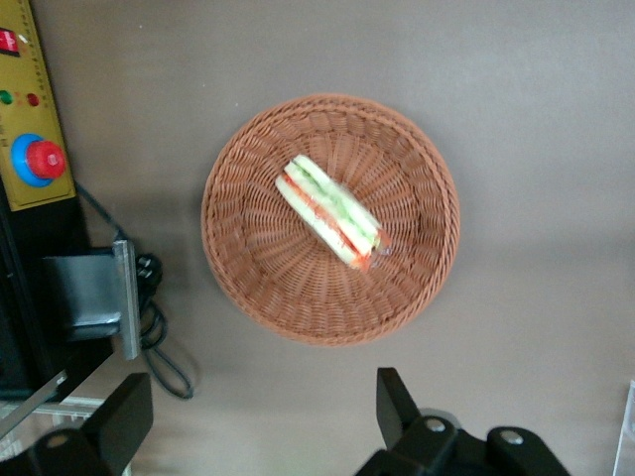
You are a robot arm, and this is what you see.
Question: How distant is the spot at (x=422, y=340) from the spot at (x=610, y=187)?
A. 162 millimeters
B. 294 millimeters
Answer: B.

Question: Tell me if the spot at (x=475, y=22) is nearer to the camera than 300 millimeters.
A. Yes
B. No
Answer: B.

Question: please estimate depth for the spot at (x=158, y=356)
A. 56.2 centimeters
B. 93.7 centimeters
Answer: A.

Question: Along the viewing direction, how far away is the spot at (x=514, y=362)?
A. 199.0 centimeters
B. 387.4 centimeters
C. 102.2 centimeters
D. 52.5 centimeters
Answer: D.

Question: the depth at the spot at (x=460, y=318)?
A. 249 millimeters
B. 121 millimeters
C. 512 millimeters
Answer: C.

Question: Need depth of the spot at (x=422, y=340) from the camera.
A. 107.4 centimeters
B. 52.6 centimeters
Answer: B.

